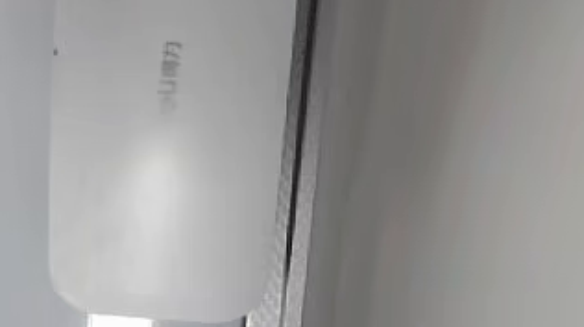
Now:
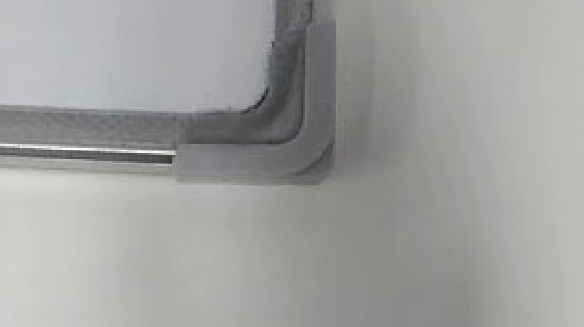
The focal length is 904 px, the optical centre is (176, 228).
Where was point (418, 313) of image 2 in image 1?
out of view
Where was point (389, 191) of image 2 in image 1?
out of view
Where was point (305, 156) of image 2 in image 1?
out of view
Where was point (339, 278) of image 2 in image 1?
out of view
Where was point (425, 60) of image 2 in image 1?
out of view
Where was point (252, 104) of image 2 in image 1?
out of view
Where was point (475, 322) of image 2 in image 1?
out of view
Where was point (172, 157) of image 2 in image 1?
out of view
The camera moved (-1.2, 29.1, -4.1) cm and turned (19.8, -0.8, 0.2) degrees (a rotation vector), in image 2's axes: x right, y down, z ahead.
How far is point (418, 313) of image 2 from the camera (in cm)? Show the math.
In image 1: out of view, so can't triangulate
Depth ≈ 27.0 cm
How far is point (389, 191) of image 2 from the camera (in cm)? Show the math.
In image 1: out of view, so can't triangulate
Depth ≈ 27.5 cm
